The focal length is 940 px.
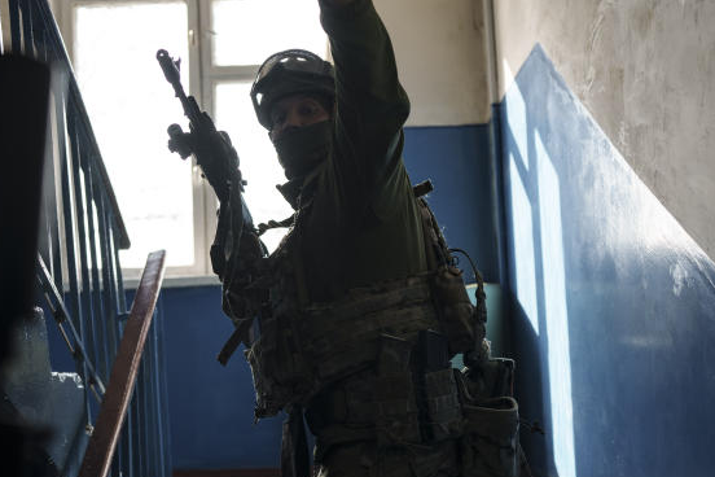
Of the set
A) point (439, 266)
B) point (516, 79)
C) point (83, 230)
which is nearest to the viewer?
point (439, 266)

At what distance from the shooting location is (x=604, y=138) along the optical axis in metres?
2.86

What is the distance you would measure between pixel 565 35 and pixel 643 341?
4.10 ft

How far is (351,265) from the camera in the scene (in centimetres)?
201

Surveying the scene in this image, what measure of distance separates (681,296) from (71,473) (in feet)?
5.03

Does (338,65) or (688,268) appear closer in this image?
(338,65)

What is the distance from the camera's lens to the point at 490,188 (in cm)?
473

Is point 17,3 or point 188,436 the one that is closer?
point 17,3

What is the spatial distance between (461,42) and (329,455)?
333cm

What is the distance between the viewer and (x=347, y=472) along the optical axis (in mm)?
1880

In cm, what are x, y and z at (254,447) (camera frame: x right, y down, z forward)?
(-50, 102, 458)

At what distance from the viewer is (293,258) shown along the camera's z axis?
210cm

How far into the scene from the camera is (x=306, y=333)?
1999 millimetres

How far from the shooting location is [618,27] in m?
2.68

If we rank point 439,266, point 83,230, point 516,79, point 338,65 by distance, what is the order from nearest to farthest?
point 338,65 → point 439,266 → point 83,230 → point 516,79

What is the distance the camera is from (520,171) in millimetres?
4192

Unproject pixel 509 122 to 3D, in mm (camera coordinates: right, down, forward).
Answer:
(699, -533, 4391)

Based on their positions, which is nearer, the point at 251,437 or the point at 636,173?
the point at 636,173

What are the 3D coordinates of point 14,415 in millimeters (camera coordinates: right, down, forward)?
(-724, 373, 1963)

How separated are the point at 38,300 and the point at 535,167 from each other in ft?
7.35

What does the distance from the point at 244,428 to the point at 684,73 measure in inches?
118

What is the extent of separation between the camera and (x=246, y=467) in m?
4.56

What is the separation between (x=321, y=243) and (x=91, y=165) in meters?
0.93
